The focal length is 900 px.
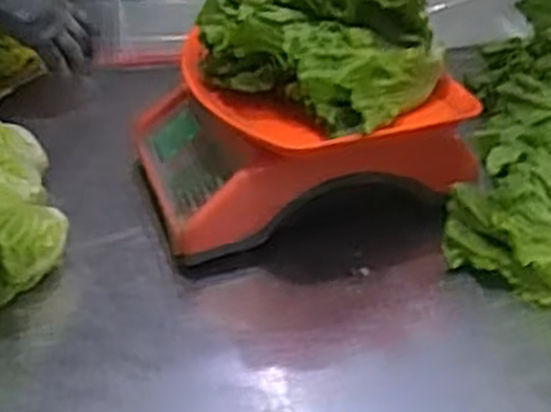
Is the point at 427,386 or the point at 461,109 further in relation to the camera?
the point at 461,109

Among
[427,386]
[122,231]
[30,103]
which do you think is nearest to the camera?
[427,386]

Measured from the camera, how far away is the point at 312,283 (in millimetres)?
809

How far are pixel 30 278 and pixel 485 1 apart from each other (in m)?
0.886

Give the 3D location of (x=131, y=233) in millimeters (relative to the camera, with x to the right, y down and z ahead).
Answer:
(-141, 26, 896)

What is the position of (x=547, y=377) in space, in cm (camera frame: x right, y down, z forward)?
(20.6, 13.0, 68.0)

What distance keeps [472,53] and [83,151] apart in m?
0.520

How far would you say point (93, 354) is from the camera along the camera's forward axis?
731 mm

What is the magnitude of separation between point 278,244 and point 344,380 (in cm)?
15.9

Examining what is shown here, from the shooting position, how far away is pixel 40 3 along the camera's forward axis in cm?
102.0

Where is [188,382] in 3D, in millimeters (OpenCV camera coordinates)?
(-66, 135, 702)

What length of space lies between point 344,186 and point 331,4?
169 millimetres

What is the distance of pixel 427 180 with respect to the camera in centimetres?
83.5

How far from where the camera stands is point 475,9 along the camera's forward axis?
1.375m

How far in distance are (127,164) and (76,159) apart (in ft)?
0.286

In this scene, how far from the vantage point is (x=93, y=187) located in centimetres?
99.2

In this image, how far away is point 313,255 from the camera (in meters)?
0.815

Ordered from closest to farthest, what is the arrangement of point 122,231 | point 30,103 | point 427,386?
1. point 427,386
2. point 122,231
3. point 30,103

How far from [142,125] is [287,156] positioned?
0.262 metres

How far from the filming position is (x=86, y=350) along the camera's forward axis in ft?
2.417

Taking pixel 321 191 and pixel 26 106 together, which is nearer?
pixel 321 191

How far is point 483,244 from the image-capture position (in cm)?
78.8

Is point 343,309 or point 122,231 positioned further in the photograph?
point 122,231
